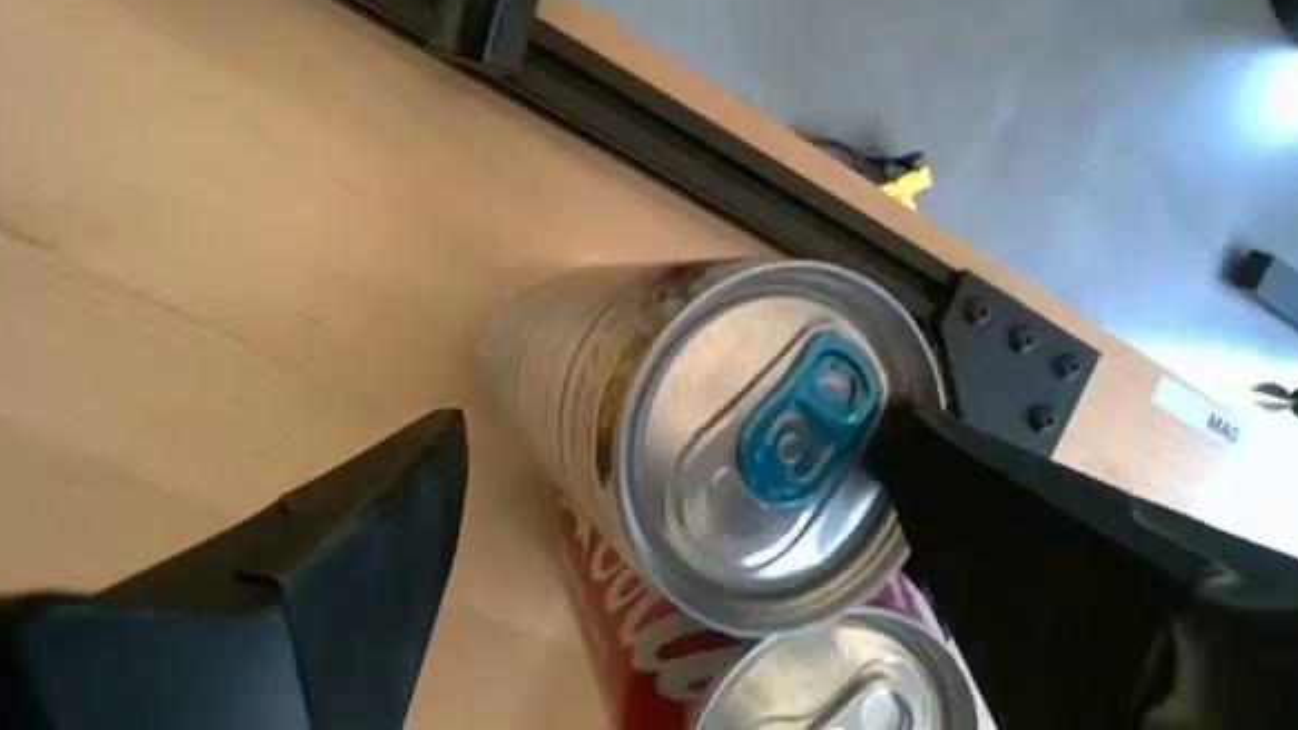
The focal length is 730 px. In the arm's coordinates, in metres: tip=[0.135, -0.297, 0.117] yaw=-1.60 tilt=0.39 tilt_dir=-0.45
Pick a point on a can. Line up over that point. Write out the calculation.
Can: pixel (697, 381)
Spot straight below the gripper: (684, 451)
Gap right in the image ~ 0.000 m
Gap up in the image ~ 0.011 m
Image right, in the arm's axes = (cos(yaw), sin(yaw)) = (cos(-1.60), sin(-1.60)) = (-0.029, -1.000)
Image up, in the arm's axes = (-sin(yaw), cos(yaw)) = (1.000, -0.029)
Move = gap right * image right + gap up * image up = 0.000 * (-0.029, -1.000) + 0.011 * (1.000, -0.029) = (0.011, 0.000) m
Goal = tip + move = (0.135, -0.297) + (0.011, 0.000) = (0.146, -0.297) m
Length of the move = sqrt(0.011**2 + 0.000**2) = 0.011 m
Already lined up (within 0.02 m)? 0.011 < 0.02, so yes
